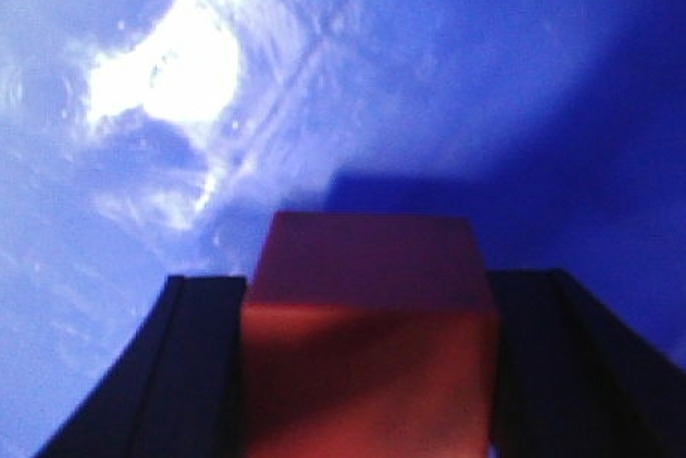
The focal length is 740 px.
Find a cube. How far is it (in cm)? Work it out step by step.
Location: (369, 365)
Edge pixels: (241, 359), (495, 359)
Apparent span = 495 − 241 = 254 px
Real span ≈ 3.2 cm
Depth = focal length × real span / apparent span = 740 × 3.2 / 254 = 9.3 cm
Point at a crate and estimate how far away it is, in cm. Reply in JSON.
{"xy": [186, 74], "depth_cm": 16.2}
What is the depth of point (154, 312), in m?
0.101
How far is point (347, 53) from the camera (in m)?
0.162
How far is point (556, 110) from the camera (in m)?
0.162
